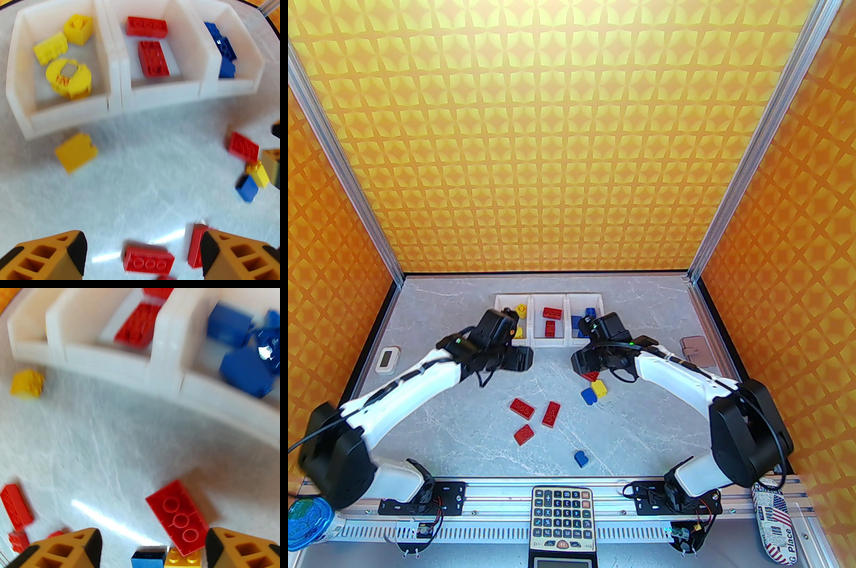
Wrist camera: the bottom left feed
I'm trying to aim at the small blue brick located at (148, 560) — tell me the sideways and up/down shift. 0.003 m left; 0.084 m down
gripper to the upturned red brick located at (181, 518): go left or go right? Right
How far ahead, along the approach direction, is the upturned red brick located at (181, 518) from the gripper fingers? About 0.039 m
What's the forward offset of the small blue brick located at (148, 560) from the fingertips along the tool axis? About 0.021 m
